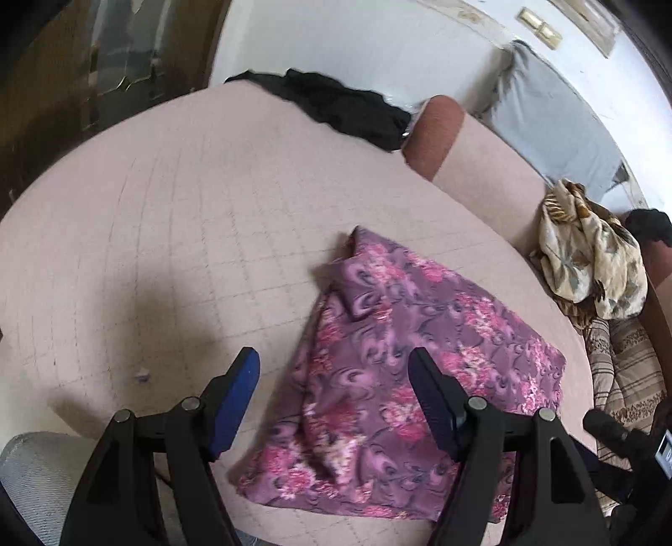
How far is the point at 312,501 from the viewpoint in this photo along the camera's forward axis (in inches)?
5.29

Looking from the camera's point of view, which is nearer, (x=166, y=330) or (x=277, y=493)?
(x=277, y=493)

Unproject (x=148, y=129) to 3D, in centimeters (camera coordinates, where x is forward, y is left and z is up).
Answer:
(30.2, 32.5, 26.5)

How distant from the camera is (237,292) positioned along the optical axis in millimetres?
212

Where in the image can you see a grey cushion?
(555, 126)

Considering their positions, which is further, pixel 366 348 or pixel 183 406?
pixel 366 348

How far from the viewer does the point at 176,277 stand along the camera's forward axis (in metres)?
0.195

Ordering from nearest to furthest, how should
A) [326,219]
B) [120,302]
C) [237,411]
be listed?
1. [237,411]
2. [120,302]
3. [326,219]

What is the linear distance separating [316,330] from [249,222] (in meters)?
0.141

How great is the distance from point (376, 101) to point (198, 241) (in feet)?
1.734

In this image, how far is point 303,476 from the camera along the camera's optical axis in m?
0.143

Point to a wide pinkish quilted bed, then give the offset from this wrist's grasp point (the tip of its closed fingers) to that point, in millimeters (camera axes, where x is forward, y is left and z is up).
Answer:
(177,219), offset (98, 165, 100)

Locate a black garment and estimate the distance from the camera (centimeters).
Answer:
[349, 109], 48.3 centimeters

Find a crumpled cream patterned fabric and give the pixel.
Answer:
(588, 256)

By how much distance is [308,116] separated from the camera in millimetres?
505

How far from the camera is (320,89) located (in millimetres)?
491

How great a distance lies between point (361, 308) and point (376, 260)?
0.164ft

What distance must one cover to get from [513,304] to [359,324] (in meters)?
0.376

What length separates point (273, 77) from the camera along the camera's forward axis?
21.72 inches

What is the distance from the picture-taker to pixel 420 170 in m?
0.595

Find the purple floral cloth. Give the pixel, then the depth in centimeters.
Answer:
(399,361), 22.0 centimeters

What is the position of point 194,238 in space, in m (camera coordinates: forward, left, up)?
(0.225, 0.137, 0.042)
